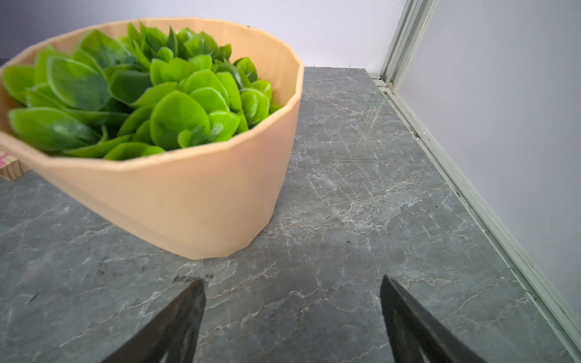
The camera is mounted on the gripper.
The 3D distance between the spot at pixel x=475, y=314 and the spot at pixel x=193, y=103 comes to 226 millimeters.
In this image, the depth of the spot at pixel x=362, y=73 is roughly 393 millimeters.
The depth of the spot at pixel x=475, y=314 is 150 millimeters.
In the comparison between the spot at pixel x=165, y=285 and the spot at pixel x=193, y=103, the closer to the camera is the spot at pixel x=193, y=103.
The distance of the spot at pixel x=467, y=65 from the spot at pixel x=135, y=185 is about 409 millimeters.
